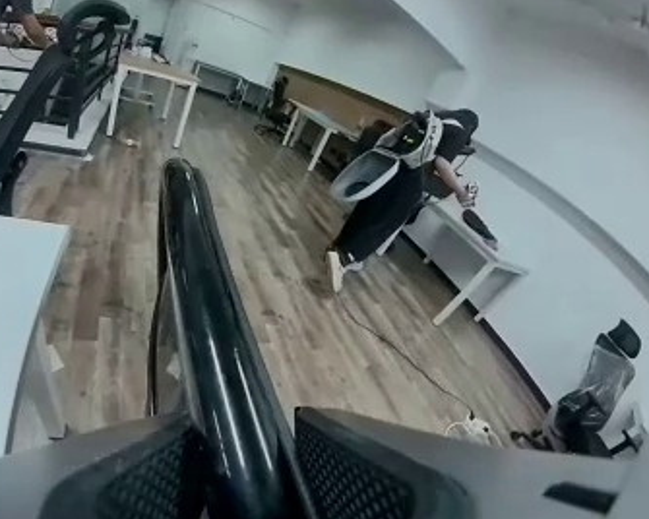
What distance separates the spot at pixel (217, 198) from the camera? Roughly is fine. 224 cm
How far back from the lens is the spot at pixel (299, 401)? Roughly is fine. 118 cm
From the camera, how far is the spot at pixel (498, 397)? Roughly is fine. 210 cm
need distance the spot at pixel (498, 397) to the spot at pixel (217, 198)
Roughly is fine. 274 cm
Would you say the spot at pixel (471, 308) or the spot at pixel (241, 57) is farther from the camera? the spot at pixel (241, 57)
Is the spot at pixel (2, 103) nearer the camera than the spot at pixel (409, 244) is? yes
Let me check the distance from the spot at pixel (2, 103) to the spot at pixel (299, 401). Roughly is fine. 315 cm
Calculate the distance from the spot at pixel (471, 308) to the spot at pixel (241, 57). Roughly is fine. 616 cm
